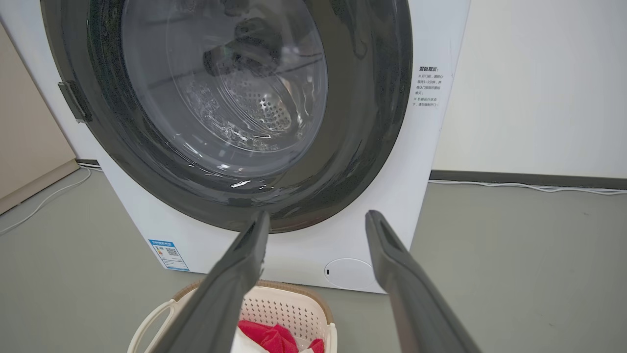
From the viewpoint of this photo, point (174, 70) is 39.3 centimetres away.
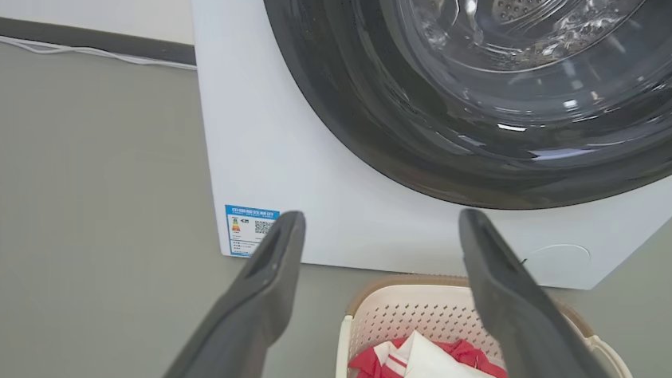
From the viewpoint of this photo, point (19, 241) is 60.9 centimetres away.
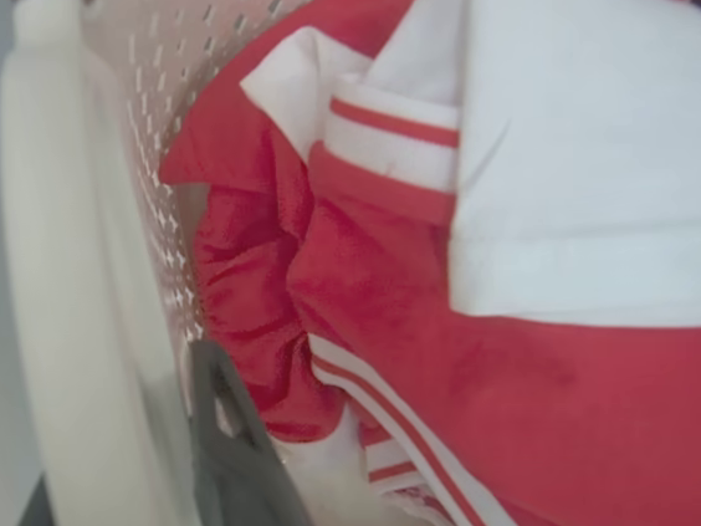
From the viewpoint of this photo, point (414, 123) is 15.8 centimetres away.
